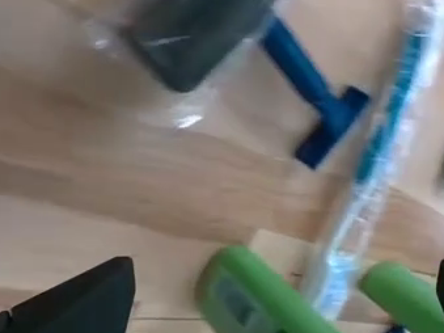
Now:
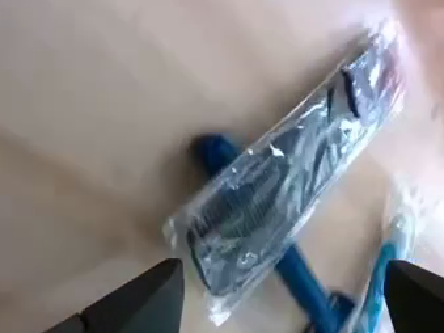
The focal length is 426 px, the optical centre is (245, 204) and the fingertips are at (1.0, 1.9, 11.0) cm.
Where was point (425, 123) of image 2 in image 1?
out of view
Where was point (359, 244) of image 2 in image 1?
[377, 33]
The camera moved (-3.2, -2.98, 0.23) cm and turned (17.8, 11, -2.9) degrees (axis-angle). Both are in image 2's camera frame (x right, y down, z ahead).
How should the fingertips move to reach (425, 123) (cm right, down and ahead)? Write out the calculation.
Same point in image 1: out of view, so can't triangulate
Depth ≈ 21.9 cm
Right of the camera = (x − centre x) × depth ÷ focal length = (425 − 245) × 21.9 ÷ 426 = 9.3 cm
Down from the camera = (y − centre y) × depth ÷ focal length = (123 − 204) × 21.9 ÷ 426 = -4.2 cm
From the fingertips = (right, down, depth) − fingertips = (9.3, -4.2, 21.9) − (1.0, 1.9, 11.0) = (8.3, -6.1, 10.9) cm
If I closed now, would that point be between the fingertips? no
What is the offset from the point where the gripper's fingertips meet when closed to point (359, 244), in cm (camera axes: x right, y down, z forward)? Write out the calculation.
Same point in image 1: (377, 33)
Lens distortion: small
Corrected for the turn = (377, 33) rotated by (-17.8, -11, 2.9) degrees = (290, 182)
Disparity in x = 290 − 359 = -69 px
Pixels from centre = 290 − 245 = 45 px
Depth = (focal length × move right − pixels from centre × move ahead) ÷ disparity = (426 × (-3.2) − 45 × 0.23) ÷ (-69) = (-1363.2 − 10.35) ÷ (-69) = -1373.55 ÷ (-69) = 19.9 cm
Right of the camera = (x − centre x) × depth ÷ focal length = (359 − 245) × 19.9 ÷ 426 = 5.3 cm
Down from the camera = (y − centre y) × depth ÷ focal length = (244 − 204) × 19.9 ÷ 426 = 1.9 cm
From the fingertips = (right, down, depth) − fingertips = (5.3, 1.9, 19.9) − (1.0, 1.9, 11.0) = (4.3, 0.0, 8.9) cm
If I closed now, would that point be between the fingertips? no
